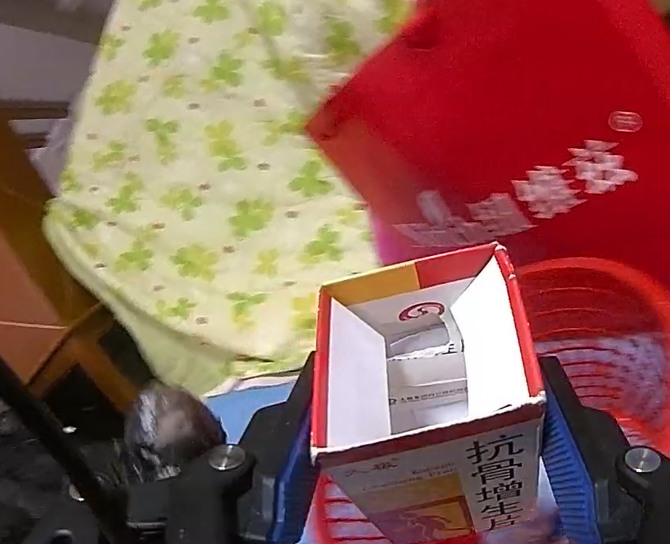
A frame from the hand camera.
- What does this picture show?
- A black and blue gripper holds a small medicine box with Chinese lettering, with a red plastic basket, a red bag with white lettering and a pale cloth with a green clover pattern behind it.
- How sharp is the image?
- It is somewhat soft, with blur in parts of the background.
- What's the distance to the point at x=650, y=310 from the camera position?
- About 21.7 centimeters from the camera.
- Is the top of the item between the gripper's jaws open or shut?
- Open
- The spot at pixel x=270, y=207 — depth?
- The depth is 124.8 centimeters.
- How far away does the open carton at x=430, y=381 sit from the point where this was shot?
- Around 10.7 centimeters.
